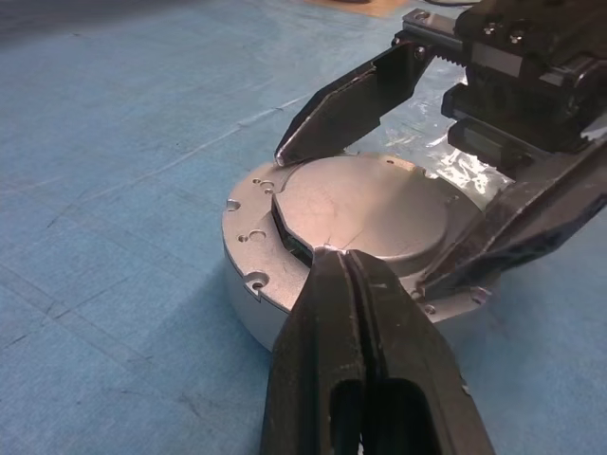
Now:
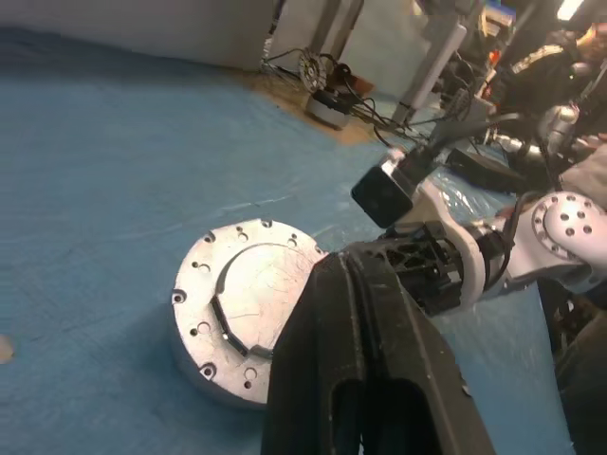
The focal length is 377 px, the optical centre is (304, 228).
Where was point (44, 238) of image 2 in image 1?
[24, 214]
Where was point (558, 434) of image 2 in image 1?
out of view
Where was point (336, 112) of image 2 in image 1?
out of view
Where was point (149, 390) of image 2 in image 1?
[170, 372]
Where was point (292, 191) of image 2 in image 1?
[323, 84]
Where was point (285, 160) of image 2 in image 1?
[307, 53]
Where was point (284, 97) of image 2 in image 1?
out of view
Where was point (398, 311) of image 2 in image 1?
on the gripper
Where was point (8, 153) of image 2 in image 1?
out of view
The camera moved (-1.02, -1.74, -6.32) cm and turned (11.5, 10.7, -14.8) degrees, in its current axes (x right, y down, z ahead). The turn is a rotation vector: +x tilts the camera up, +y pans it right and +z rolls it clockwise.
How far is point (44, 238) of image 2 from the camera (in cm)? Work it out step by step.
In image 1: (24, 214)
Lens distortion: small
With the camera's turn undone = (24, 214) rotated by (-11.5, -10.7, 14.8) degrees = (-95, 200)
Shift in x = -95 - 44 = -139 px
Pixels from centre = -95 - 304 = -399 px
Depth = (focal length * move right - pixels from centre * move ahead) / shift = (377 * (-1.02) - (-399) * (-6.32)) / (-139) = (-384.54 - 2521.68) / (-139) = -2906.22 / (-139) = 20.9 cm
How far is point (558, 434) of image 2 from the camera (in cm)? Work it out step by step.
In image 1: out of view, so can't triangulate
Estimated depth ≈ 25.5 cm
